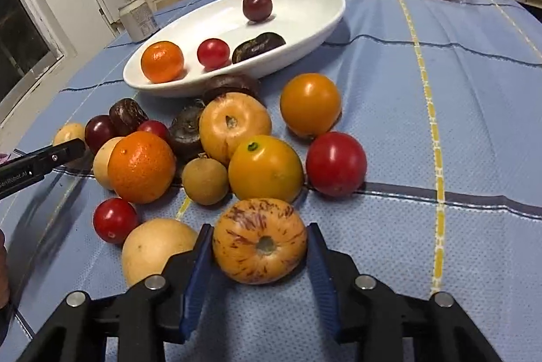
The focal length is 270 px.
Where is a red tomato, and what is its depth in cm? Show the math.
Position in the image: (337, 164)
Endpoints: (330, 196), (342, 133)
Span in the image = √((342 − 330)² + (196 − 133)²) = 64 px
Actual span ≈ 3.1 cm
Depth = focal length × actual span / span in the image = 270 × 3.1 / 64 = 13.1 cm
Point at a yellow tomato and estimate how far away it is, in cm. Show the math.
Position in the image: (264, 166)
Endpoints: (229, 166), (302, 170)
Span in the image = √((302 − 229)² + (170 − 166)²) = 73 px
Actual span ≈ 3.6 cm
Depth = focal length × actual span / span in the image = 270 × 3.6 / 73 = 13.3 cm
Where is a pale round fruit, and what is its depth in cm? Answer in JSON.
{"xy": [154, 241], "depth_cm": 11.7}
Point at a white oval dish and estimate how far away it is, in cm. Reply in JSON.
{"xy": [305, 15], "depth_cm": 28.2}
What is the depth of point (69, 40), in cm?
107.6
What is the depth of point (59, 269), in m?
0.16
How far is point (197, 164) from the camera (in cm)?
15.1
